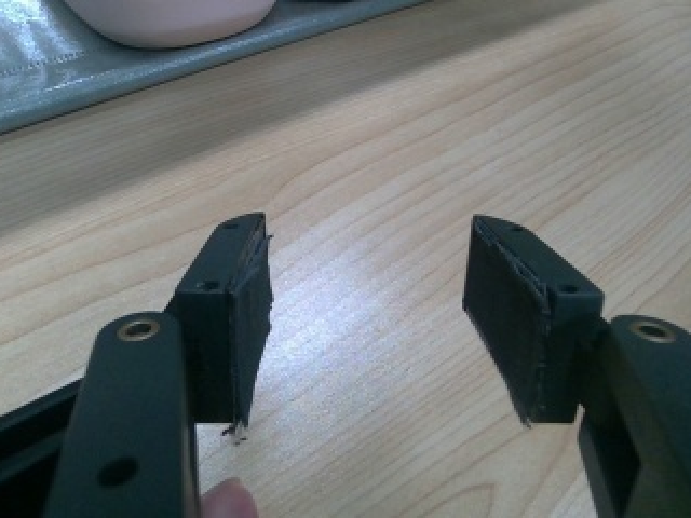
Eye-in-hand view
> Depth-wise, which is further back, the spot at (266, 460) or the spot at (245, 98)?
That's the spot at (245, 98).
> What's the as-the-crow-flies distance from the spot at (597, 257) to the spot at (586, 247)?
Roughly 0.6 cm.
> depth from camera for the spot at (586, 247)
Roughly 19.7 cm.
